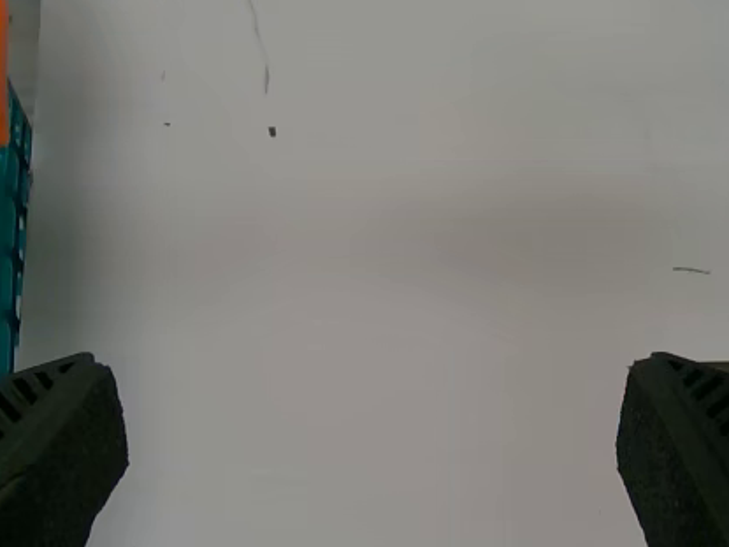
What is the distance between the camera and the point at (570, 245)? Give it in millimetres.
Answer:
Approximately 390 mm
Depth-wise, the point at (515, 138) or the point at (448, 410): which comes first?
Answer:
The point at (448, 410)
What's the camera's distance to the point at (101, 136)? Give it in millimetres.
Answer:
Approximately 392 mm
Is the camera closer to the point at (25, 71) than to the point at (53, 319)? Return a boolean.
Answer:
False
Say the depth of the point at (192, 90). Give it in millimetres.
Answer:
Approximately 406 mm
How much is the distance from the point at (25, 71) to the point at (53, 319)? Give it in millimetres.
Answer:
Approximately 154 mm
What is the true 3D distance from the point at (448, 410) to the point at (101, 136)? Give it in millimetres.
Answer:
Approximately 241 mm
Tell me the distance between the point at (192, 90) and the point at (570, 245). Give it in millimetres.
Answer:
Approximately 234 mm
